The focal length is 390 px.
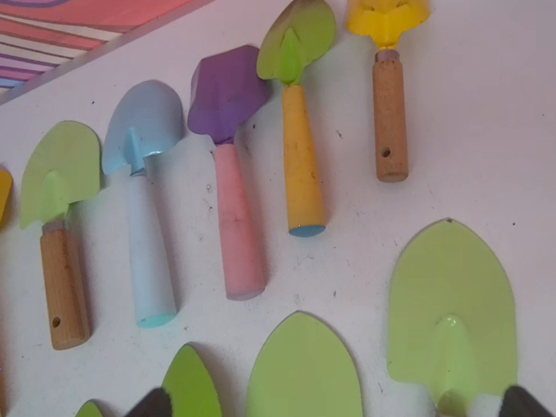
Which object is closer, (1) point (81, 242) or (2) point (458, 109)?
(2) point (458, 109)

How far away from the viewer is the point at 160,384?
28.0cm

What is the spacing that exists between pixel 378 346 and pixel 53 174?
288 mm

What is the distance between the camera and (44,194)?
1.128 feet

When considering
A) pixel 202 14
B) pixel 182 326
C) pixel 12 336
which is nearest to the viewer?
pixel 182 326

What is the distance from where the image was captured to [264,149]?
1.010ft

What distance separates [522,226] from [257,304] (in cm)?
18.3

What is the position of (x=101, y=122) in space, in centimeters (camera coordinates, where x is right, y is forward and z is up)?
(-15.5, 37.1, 7.3)

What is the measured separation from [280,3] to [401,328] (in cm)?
27.9

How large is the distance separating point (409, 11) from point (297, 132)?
124 millimetres

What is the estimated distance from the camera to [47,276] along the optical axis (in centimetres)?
30.9

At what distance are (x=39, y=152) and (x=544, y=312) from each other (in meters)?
0.41

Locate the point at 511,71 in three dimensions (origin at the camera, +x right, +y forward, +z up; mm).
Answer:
(173, 259, 95)

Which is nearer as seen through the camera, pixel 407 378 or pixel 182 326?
pixel 407 378

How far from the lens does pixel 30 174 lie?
0.37 meters

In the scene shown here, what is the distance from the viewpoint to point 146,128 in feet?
1.06

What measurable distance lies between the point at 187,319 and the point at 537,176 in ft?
0.84

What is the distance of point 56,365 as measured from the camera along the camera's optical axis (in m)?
0.31

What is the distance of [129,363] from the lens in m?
0.29

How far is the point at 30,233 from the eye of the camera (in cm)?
35.7

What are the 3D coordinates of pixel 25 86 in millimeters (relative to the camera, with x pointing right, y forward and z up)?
(-259, 443, 121)

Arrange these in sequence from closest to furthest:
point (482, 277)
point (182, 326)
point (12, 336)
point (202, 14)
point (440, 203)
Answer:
point (482, 277)
point (440, 203)
point (182, 326)
point (12, 336)
point (202, 14)

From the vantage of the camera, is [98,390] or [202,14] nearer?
[98,390]
